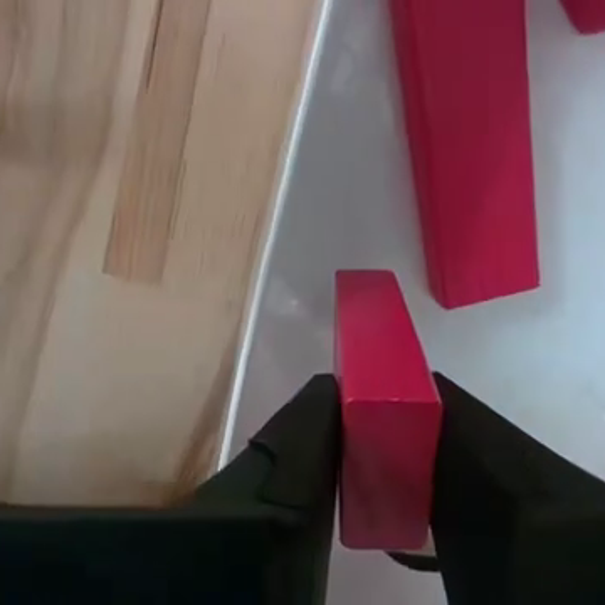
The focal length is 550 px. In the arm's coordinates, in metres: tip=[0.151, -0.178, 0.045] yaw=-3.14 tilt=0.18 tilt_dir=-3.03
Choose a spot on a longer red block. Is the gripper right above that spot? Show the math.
Longer red block: pixel (466, 142)
Going straight down, the gripper lands at: (381, 402)
Error right in the picture ≈ 0.033 m
Error up in the picture ≈ 0.048 m
Picture right, in the arm's axes = (cos(yaw), sin(yaw)) = (cos(-3.14), sin(-3.14)) = (-1.000, -0.002)
Picture up, in the arm's axes = (-sin(yaw), cos(yaw)) = (0.002, -1.000)
Move = error right × picture right + error up × picture up = 0.033 × (-1.000, -0.002) + 0.048 × (0.002, -1.000) = (-0.033, -0.048) m
Goal = tip + move = (0.151, -0.178) + (-0.033, -0.048) = (0.118, -0.226) m
Distance to move = √((-0.033)² + (-0.048)²) = 0.058 m
Lined up (within 0.02 m)? 0.058 ≥ 0.02, so no
